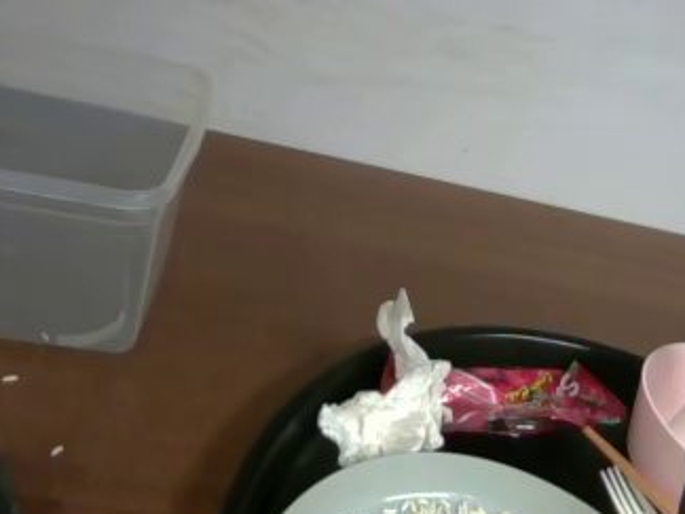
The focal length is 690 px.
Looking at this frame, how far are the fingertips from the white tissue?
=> about 23.8 cm
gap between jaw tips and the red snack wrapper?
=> about 28.0 cm
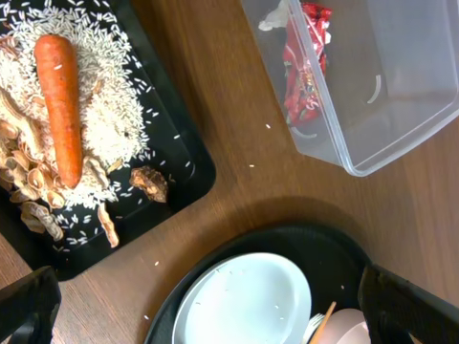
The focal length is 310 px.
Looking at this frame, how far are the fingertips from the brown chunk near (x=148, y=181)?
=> about 22.1 cm
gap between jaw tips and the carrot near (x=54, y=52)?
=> about 23.8 cm
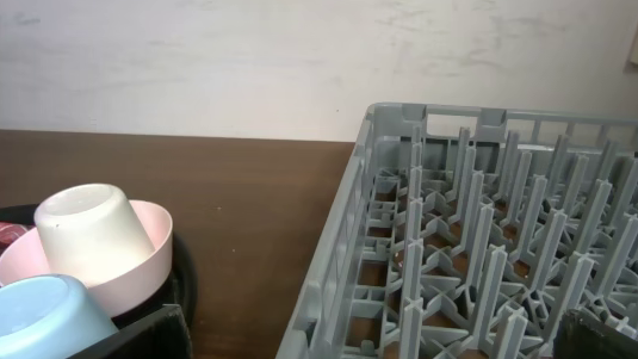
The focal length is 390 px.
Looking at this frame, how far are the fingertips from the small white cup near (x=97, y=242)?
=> about 29.2 cm
